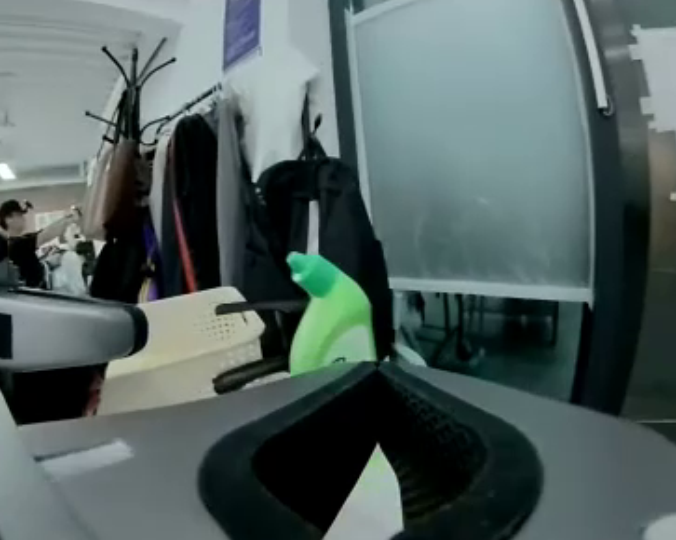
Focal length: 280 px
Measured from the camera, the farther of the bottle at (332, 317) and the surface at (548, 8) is the surface at (548, 8).
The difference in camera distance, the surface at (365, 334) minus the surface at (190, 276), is -568 millimeters.
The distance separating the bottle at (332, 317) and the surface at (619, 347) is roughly 1007 millimeters.
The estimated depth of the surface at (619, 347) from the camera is 651 millimeters.
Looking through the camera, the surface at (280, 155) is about 691 millimeters away.
